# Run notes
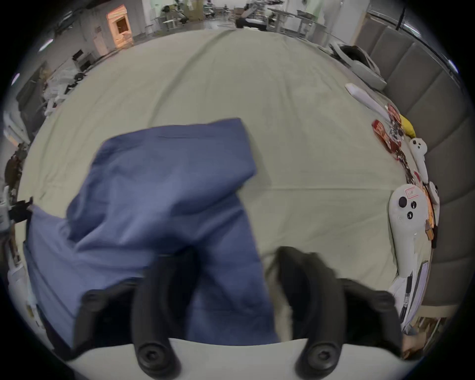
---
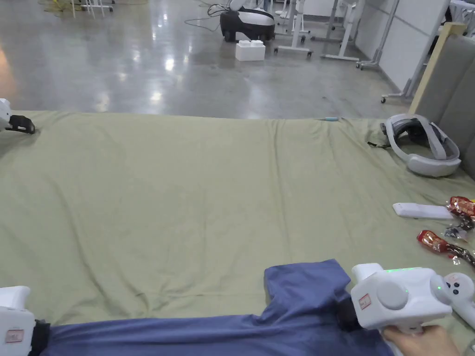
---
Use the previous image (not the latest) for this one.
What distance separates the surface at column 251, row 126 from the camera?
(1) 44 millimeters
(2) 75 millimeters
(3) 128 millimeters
(3)
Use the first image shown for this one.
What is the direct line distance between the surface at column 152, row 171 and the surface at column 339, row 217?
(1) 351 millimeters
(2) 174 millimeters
(2)
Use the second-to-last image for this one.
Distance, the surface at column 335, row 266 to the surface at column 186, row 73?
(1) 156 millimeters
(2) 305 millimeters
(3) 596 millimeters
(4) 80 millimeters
(2)
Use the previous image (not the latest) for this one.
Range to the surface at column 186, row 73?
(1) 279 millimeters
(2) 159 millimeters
(2)
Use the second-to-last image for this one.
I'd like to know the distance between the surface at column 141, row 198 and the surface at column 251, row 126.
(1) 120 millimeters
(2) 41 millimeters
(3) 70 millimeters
(1)
